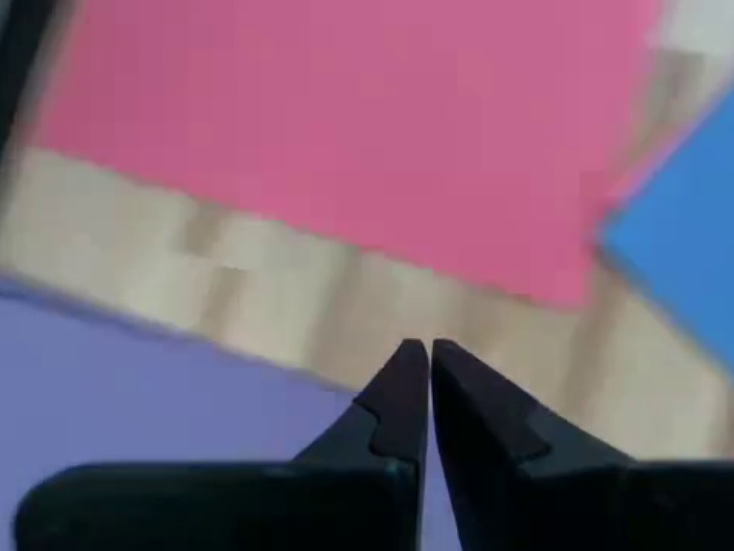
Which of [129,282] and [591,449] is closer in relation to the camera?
[591,449]

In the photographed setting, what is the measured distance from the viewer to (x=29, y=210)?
275 mm

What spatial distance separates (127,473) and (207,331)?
0.244m

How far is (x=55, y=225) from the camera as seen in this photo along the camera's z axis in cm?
27.4

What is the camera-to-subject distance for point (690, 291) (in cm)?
25.9

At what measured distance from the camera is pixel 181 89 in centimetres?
27.5

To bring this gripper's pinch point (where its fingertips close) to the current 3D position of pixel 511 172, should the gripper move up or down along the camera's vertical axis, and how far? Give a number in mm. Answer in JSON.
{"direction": "up", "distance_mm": 76}

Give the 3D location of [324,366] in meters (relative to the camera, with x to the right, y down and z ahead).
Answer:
(-0.022, 0.048, 0.264)

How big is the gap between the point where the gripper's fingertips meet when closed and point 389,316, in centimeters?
15.6

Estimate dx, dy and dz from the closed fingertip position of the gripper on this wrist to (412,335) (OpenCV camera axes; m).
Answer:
(0.009, 0.012, 0.155)

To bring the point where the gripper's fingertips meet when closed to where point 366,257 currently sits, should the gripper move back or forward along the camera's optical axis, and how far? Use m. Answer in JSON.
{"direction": "forward", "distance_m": 0.158}

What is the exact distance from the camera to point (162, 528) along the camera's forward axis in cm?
3.5

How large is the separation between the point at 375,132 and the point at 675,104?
166mm

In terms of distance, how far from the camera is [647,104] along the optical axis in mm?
266

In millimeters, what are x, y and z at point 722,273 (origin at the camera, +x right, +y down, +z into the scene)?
(193, -1, 259)

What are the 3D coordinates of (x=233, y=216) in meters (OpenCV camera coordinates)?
(-0.072, -0.032, 0.271)

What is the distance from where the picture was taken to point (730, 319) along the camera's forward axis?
25.7cm

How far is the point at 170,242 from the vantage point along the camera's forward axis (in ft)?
0.890

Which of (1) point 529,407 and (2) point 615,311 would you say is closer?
(1) point 529,407

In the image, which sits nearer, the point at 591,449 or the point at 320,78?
the point at 591,449

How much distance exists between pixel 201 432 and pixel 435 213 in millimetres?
168

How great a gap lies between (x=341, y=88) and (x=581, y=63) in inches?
5.25

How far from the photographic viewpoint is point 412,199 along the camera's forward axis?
26.7 centimetres

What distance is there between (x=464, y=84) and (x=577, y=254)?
0.365ft

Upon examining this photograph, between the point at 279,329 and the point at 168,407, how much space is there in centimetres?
6.9
